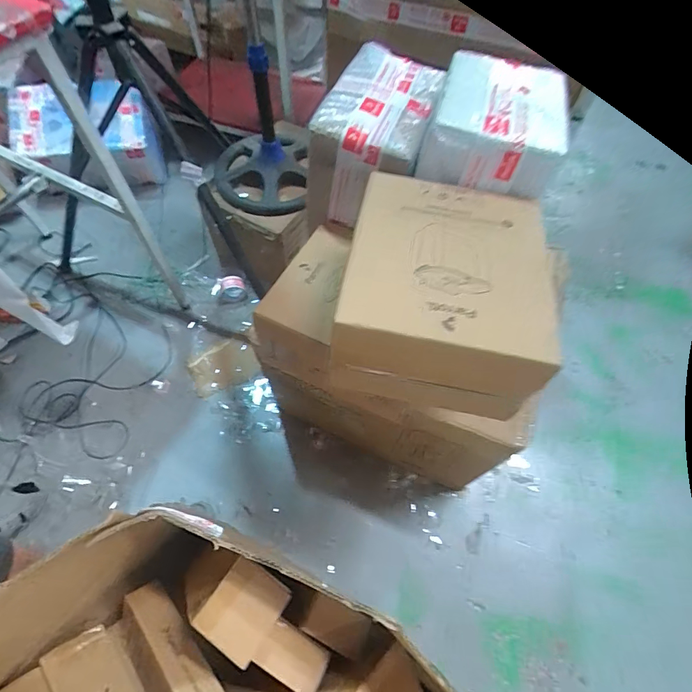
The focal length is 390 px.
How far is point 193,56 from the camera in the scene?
201.6cm

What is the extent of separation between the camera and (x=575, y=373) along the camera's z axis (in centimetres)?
130.2

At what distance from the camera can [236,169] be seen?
1.32 m

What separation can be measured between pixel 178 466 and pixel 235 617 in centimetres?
76.0

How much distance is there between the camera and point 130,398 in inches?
49.51

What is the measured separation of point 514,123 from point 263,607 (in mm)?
774

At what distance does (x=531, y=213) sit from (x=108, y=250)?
1549 millimetres

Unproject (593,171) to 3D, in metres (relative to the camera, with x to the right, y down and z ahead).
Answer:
(1.100, -0.778, 1.722)

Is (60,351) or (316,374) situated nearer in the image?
(316,374)

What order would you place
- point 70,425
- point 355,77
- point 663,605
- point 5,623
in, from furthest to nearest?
point 70,425
point 663,605
point 355,77
point 5,623

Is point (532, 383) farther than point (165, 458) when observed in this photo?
No

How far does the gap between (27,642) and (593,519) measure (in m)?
1.29

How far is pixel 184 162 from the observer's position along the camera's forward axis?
964 mm

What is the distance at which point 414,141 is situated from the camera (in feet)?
2.13

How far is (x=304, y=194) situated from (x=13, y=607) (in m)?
1.13

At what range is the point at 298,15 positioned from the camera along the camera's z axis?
160.3cm

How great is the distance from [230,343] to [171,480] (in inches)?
18.43

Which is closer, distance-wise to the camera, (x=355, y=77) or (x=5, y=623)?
(x=5, y=623)

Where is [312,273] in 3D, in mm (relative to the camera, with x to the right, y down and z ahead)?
(-62, -133, 714)

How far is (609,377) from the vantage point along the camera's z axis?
4.336ft

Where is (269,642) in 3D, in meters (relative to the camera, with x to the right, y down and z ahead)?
(-0.102, 0.397, 0.517)

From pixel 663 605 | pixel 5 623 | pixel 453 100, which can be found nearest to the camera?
pixel 5 623

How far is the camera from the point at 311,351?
656 mm
